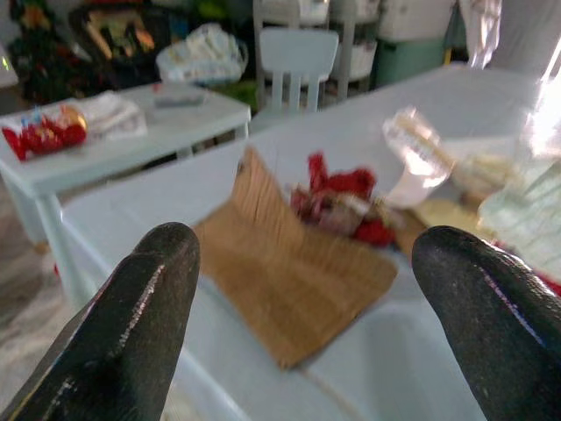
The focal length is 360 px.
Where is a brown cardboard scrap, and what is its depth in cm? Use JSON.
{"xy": [289, 273], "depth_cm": 18.4}
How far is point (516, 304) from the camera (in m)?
0.064
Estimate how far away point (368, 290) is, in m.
0.177
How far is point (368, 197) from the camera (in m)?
0.212
